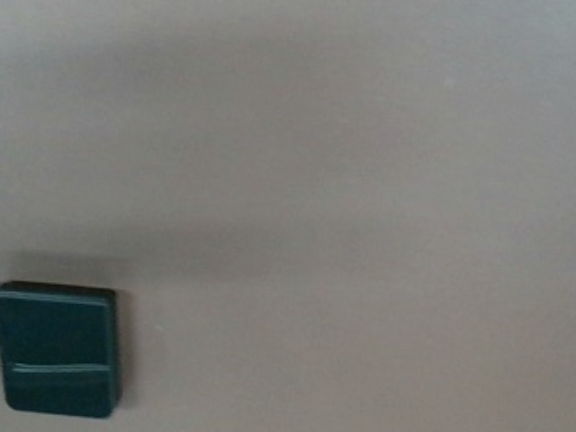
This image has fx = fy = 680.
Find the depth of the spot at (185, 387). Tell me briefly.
The spot at (185, 387) appears at a camera distance of 43.2 centimeters.
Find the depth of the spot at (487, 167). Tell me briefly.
The spot at (487, 167) appears at a camera distance of 36.7 centimeters.
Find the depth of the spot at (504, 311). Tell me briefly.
The spot at (504, 311) appears at a camera distance of 39.0 centimeters.
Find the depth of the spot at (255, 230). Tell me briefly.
The spot at (255, 230) appears at a camera distance of 39.4 centimeters.
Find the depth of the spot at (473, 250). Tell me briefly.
The spot at (473, 250) appears at a camera distance of 38.2 centimeters.
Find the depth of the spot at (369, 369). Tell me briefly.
The spot at (369, 369) appears at a camera distance of 41.2 centimeters.
